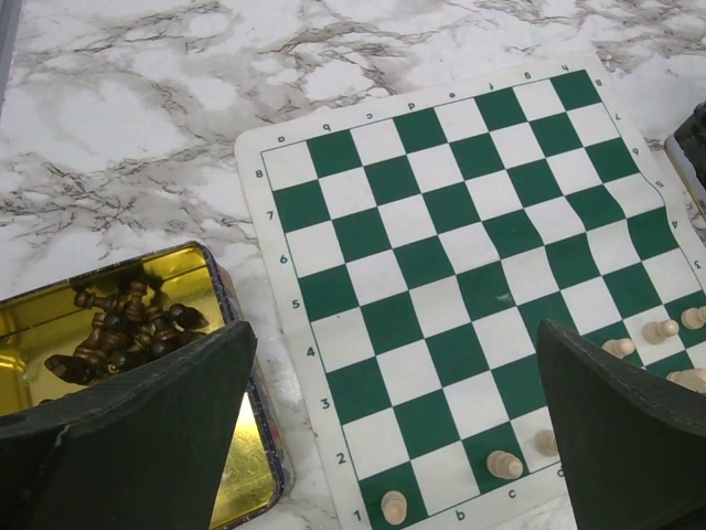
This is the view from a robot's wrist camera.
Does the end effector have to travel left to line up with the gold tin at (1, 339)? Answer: Yes.
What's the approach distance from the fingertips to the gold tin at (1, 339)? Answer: Around 8.4 centimeters.
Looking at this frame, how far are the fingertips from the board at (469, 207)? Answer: Around 24.6 centimeters.
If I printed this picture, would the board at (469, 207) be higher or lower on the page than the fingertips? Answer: Higher.
